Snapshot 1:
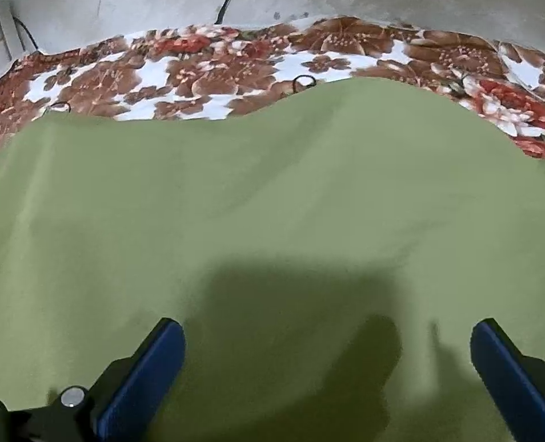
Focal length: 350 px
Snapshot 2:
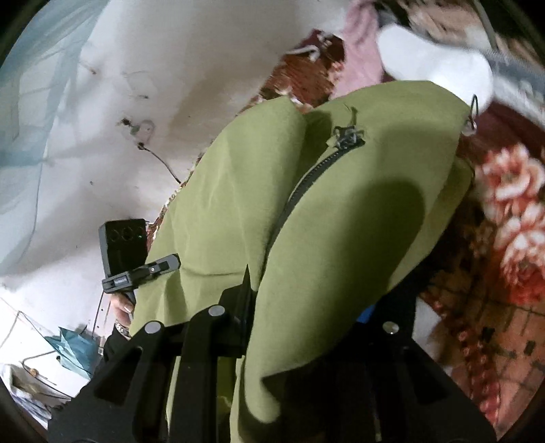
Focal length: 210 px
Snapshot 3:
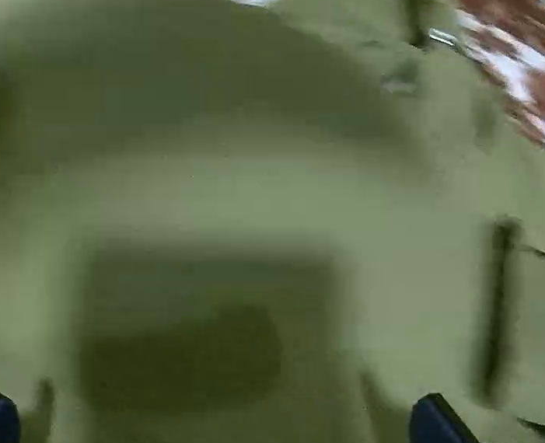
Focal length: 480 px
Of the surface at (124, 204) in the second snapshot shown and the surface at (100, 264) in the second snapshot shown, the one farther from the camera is the surface at (124, 204) in the second snapshot shown.
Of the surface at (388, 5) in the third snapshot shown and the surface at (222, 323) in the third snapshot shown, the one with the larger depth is the surface at (388, 5) in the third snapshot shown.
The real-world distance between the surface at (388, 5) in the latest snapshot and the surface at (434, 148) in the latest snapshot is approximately 20.5 cm.
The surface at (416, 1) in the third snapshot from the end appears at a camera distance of 59.7 cm.
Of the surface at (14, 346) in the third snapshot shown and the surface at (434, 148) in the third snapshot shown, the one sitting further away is the surface at (434, 148) in the third snapshot shown.
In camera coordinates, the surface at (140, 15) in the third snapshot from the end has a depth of 73.9 cm.
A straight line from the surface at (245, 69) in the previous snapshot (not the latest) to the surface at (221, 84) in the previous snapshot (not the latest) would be 13.3 cm long.
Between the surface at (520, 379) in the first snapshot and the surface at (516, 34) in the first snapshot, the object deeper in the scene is the surface at (516, 34) in the first snapshot.
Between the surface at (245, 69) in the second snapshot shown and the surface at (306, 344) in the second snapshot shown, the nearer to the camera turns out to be the surface at (306, 344) in the second snapshot shown.
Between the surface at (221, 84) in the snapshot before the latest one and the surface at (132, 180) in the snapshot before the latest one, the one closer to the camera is the surface at (221, 84) in the snapshot before the latest one.
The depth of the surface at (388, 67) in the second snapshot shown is 32.5 cm.
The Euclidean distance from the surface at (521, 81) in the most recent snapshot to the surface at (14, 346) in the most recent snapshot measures 60.1 cm.
